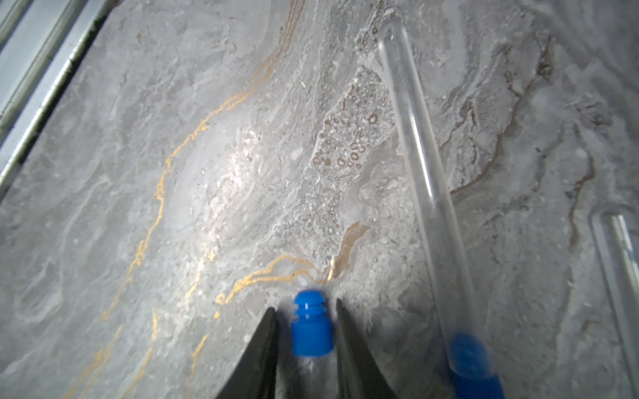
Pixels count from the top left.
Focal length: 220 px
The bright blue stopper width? I'd say 1.6 cm.
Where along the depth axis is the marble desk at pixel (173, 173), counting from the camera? 10.8 cm, roughly.
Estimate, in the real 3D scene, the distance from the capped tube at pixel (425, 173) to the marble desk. Around 12.0 cm.
